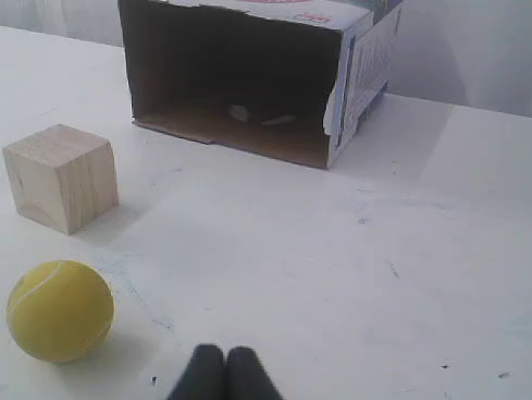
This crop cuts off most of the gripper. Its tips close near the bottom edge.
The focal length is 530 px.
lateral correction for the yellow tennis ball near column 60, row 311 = Left.
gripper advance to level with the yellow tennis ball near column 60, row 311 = 16.9cm.
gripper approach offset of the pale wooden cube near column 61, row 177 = 30.6cm.
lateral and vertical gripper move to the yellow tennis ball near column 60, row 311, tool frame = 9.0cm to the left and 7.2cm down.
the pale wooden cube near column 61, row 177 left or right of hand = Left.
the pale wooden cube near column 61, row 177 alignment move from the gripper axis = 12.3cm to the left and 2.8cm down.
